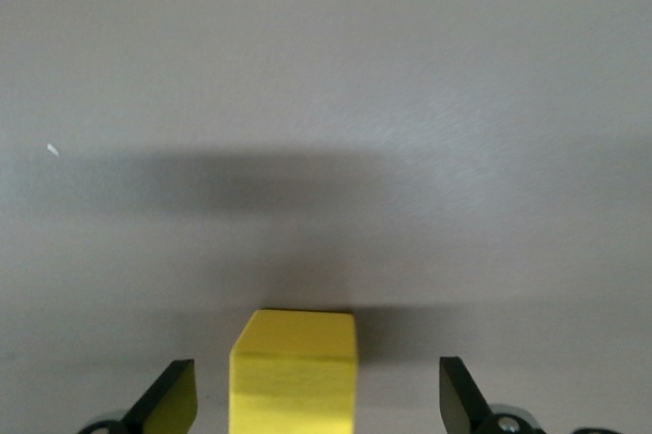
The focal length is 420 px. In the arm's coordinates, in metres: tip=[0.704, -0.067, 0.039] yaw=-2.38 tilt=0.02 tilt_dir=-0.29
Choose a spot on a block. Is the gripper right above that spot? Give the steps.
Block: at (294, 390)
Spot straight below the gripper: (317, 366)
Offset right in the picture ≈ -0.009 m
Offset up in the picture ≈ -0.009 m
Picture right, in the arm's axes = (cos(yaw), sin(yaw)) = (cos(-2.38), sin(-2.38)) = (-0.724, -0.690)
Picture up, in the arm's axes = (-sin(yaw), cos(yaw)) = (0.690, -0.724)
Move = offset right × picture right + offset up × picture up = -0.009 × (-0.724, -0.690) + (-0.009) × (0.690, -0.724) = (0.000, 0.013) m
Target = tip + move = (0.704, -0.067) + (0.000, 0.013) = (0.704, -0.054) m
Length of the move = √(0.000² + 0.013²) = 0.013 m
Lined up (within 0.02 m)? 0.013 < 0.02, so yes
